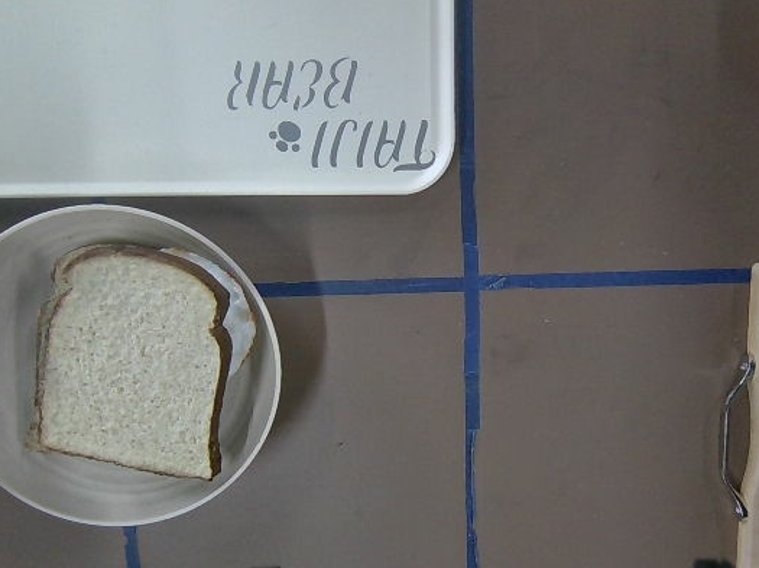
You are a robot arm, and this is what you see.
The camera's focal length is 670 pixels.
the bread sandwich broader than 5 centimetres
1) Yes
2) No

1

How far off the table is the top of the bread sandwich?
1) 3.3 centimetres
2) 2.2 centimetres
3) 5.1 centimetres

3

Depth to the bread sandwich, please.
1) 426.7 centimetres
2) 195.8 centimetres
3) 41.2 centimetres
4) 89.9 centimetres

3

